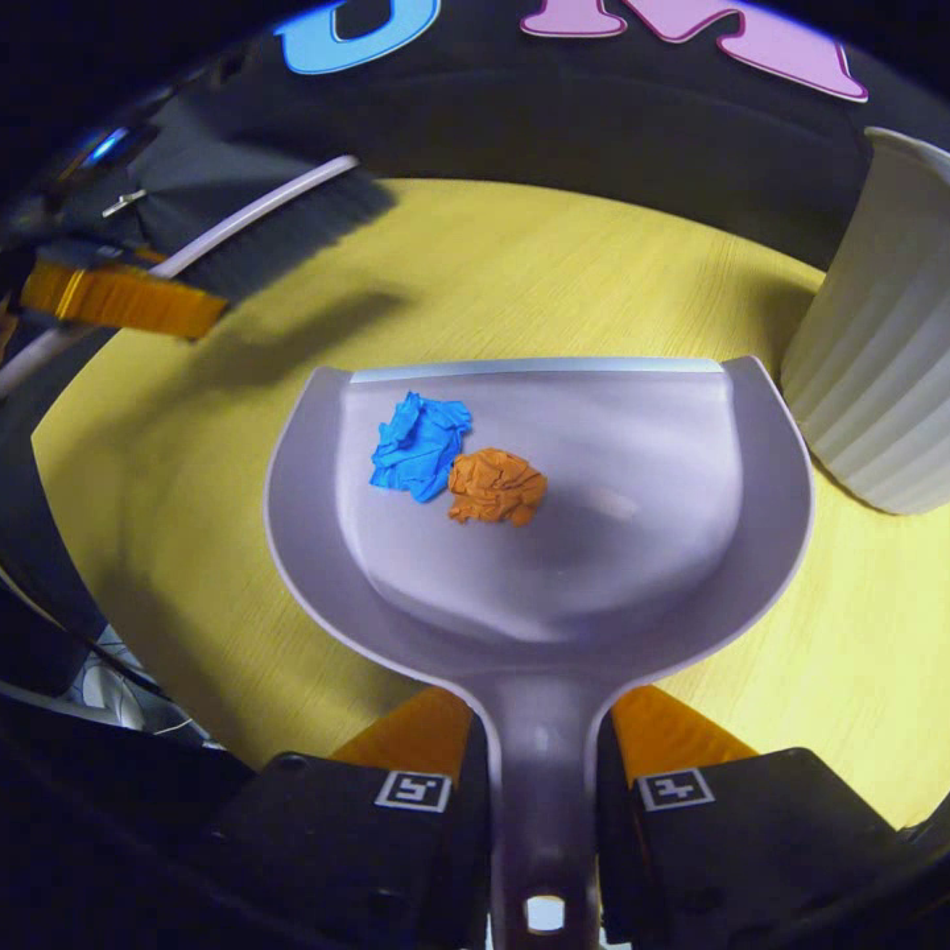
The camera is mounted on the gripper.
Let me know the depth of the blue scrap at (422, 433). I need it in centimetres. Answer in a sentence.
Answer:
I'd estimate 17.9 cm.
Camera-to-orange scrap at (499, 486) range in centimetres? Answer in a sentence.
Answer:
I'd say 17.6 cm.
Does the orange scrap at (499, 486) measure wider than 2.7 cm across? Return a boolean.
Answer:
true
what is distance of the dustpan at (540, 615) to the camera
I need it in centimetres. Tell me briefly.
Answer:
Estimated at 15.5 cm.
